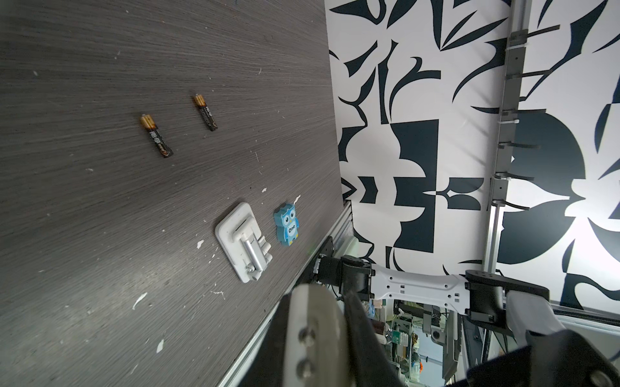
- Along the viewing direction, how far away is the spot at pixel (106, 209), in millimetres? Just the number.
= 195
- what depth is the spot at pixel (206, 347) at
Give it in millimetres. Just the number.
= 292
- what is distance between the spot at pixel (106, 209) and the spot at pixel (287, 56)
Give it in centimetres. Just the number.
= 38.7
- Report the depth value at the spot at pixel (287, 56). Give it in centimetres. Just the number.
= 44.4
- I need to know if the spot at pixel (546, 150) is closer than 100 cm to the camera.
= yes
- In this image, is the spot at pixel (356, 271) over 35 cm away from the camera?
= yes
